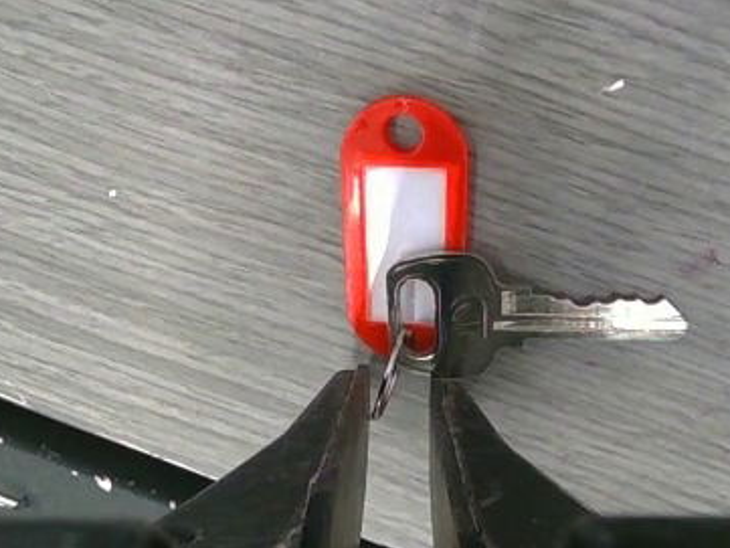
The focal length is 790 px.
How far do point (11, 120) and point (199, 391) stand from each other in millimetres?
63

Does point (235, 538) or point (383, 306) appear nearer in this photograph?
point (235, 538)

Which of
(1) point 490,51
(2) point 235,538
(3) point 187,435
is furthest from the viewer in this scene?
(3) point 187,435

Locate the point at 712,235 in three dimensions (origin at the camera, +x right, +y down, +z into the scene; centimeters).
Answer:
(5.8, -0.6, 12.9)

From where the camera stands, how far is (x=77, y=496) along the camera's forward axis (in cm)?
18.6

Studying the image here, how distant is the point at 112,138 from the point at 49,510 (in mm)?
95

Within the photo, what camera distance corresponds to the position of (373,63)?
132 mm

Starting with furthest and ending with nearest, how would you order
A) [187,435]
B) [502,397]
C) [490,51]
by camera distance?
[187,435]
[502,397]
[490,51]

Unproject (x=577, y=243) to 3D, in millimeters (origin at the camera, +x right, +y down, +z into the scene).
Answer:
(37, -5, 135)

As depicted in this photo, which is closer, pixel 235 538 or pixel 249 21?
pixel 235 538

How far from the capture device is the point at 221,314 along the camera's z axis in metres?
0.157

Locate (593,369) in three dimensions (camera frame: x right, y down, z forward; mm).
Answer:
(42, 17, 143)

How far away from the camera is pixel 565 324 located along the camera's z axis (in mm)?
140

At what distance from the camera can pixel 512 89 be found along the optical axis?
0.128 m

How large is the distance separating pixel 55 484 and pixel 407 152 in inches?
4.64

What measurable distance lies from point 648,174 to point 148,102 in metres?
0.087

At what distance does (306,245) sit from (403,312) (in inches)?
0.85

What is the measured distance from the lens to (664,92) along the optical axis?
12.2cm

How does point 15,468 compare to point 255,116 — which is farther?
point 15,468

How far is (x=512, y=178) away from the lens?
0.133m

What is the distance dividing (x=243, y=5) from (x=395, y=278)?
52 millimetres

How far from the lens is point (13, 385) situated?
0.580 feet

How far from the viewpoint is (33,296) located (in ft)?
0.546
